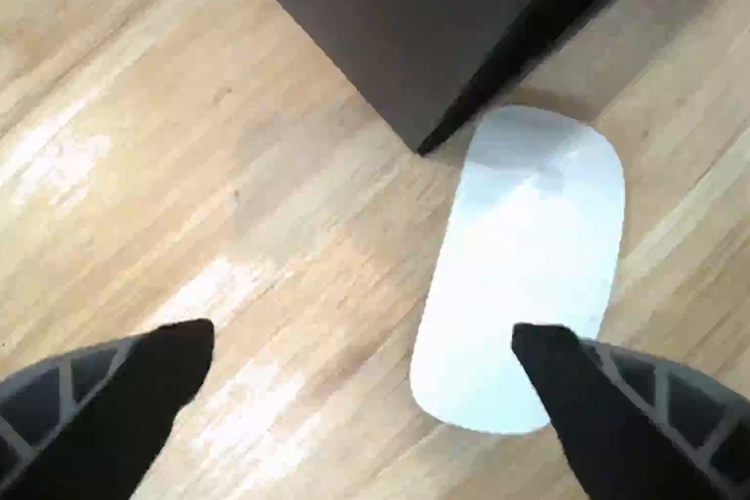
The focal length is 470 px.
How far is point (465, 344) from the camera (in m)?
0.151
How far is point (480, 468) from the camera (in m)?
0.163
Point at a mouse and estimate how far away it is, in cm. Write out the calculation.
Location: (521, 268)
Endpoints: (481, 432), (567, 117)
Size in the image = √((567 − 481)² + (432 − 117)²) = 327 px
Physical size ≈ 11.1 cm
Distance = focal length × physical size / size in the image = 470 × 11.1 / 327 = 16.0 cm
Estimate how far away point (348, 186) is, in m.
0.167
